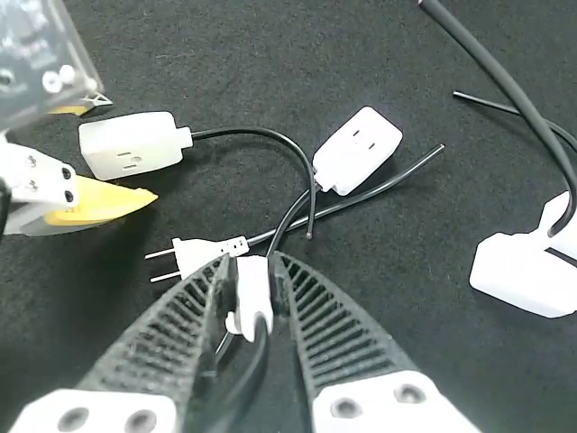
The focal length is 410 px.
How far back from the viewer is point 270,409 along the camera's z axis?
7.66 inches

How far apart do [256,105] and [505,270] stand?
171 mm

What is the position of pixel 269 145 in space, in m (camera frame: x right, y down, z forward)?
(-0.009, -0.039, 0.250)

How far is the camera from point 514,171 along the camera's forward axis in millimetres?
258

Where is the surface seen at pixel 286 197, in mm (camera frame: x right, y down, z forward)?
(2, -8, 238)

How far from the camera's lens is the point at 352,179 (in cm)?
22.9

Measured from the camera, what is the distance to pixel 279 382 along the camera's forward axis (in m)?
0.196

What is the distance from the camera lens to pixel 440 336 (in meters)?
0.214

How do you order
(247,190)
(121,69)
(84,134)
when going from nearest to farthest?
(84,134) → (247,190) → (121,69)

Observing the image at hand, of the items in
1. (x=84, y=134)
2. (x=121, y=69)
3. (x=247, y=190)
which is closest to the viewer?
(x=84, y=134)

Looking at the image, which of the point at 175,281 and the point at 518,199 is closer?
the point at 175,281

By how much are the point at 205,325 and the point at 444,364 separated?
157 millimetres

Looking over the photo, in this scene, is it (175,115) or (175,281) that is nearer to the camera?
(175,281)

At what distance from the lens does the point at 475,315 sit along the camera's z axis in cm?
22.0

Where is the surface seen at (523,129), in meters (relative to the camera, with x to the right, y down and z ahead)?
(0.158, -0.053, 0.271)

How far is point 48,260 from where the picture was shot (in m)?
0.213

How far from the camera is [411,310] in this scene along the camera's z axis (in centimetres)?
21.9

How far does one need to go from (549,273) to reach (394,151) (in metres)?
0.107

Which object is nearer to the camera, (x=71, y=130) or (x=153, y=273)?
(x=153, y=273)

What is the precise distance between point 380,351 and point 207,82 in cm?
21.9

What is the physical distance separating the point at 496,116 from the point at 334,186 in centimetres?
12.9

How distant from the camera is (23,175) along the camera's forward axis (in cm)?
14.2

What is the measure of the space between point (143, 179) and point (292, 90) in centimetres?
11.0
